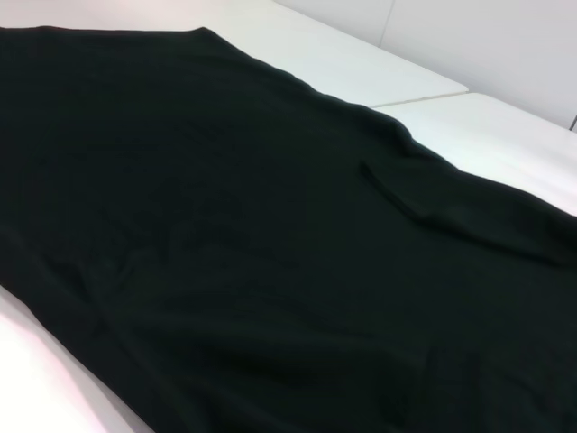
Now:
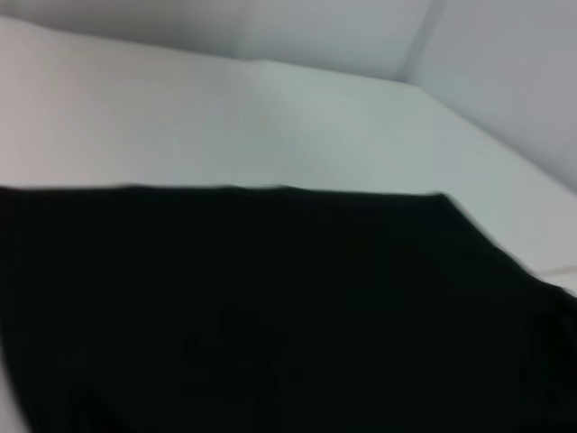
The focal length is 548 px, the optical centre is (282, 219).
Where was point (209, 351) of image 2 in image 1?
[71, 167]
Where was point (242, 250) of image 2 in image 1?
[93, 106]
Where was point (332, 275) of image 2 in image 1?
[182, 117]
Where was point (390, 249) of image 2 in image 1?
[235, 99]
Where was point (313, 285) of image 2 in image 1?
[164, 124]
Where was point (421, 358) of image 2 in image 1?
[264, 161]
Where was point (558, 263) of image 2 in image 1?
[385, 101]
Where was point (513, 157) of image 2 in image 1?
[348, 37]
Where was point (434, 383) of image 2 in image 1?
[275, 173]
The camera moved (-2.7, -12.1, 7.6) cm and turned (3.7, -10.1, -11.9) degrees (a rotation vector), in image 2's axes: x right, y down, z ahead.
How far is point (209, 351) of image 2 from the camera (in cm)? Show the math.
In image 1: (71, 167)
Lens distortion: small
Without the rotation = (71, 167) rotated by (-3.7, 10.1, 11.9) degrees = (187, 174)
Disparity in y = 174 − 351 = -177 px
Pixels from centre = 174 − 219 = -45 px
Depth = (focal length × move down − pixels from centre × move ahead) / disparity = (548 × (-12.1) − (-45) × 7.6) / (-177) = (-6630.8 − (-342)) / (-177) = -6288.8 / (-177) = 35.5 cm
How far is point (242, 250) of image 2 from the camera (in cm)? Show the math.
In image 1: (93, 106)
Lens distortion: small
Without the rotation = (93, 106) rotated by (-3.7, 10.1, 11.9) degrees = (219, 121)
Disparity in y = 121 − 250 = -129 px
Pixels from centre = 121 − 219 = -98 px
Depth = (focal length × move down − pixels from centre × move ahead) / disparity = (548 × (-12.1) − (-98) × 7.6) / (-129) = (-6630.8 − (-744.8)) / (-129) = -5886 / (-129) = 45.6 cm
